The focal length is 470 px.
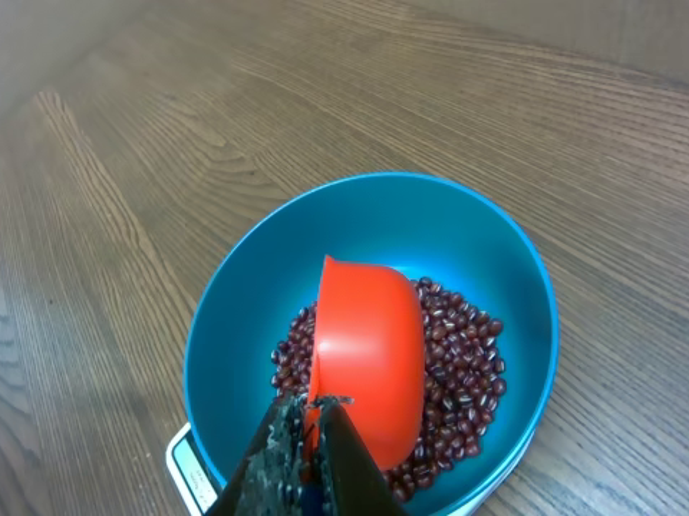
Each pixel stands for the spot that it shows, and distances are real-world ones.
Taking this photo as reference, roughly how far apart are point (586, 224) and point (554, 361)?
0.17 metres

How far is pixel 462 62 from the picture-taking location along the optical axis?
1.423ft

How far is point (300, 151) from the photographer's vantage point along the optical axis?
440mm

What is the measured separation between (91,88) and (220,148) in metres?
0.35

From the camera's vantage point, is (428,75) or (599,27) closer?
(599,27)

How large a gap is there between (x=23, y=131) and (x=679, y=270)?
82.4cm

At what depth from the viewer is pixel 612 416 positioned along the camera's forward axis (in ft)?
0.80

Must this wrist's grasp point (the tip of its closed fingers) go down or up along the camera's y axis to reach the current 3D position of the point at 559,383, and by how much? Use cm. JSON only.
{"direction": "down", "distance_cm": 3.4}

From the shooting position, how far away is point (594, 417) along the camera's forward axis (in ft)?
0.81

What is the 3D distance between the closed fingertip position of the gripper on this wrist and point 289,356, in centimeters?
17.5

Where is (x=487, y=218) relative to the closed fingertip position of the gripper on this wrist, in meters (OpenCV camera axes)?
(0.070, -0.052, 0.122)

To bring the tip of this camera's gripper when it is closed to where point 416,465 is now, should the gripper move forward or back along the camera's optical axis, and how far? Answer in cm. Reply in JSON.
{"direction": "forward", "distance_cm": 11.9}

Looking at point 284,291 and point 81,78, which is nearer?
point 284,291

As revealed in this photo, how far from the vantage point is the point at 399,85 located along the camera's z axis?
1.462 ft

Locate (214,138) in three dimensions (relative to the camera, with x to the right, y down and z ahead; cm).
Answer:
(-14.2, -13.1, 50.0)

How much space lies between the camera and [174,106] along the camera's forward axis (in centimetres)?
56.8

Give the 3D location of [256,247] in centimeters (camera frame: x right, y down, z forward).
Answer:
(-4.9, -0.6, 25.6)

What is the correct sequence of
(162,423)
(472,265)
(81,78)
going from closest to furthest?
(472,265)
(162,423)
(81,78)

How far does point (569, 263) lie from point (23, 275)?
1.697 ft

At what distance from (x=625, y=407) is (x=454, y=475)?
0.10m

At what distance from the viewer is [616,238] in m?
0.30

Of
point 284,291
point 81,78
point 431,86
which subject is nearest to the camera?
point 284,291

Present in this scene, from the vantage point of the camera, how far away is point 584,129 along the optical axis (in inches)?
13.73

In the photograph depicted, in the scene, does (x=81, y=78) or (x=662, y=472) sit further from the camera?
(x=81, y=78)

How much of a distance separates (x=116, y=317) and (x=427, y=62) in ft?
1.22

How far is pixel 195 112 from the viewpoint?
54.5 centimetres

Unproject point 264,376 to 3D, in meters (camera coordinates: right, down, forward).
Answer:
(-0.045, 0.066, 0.260)
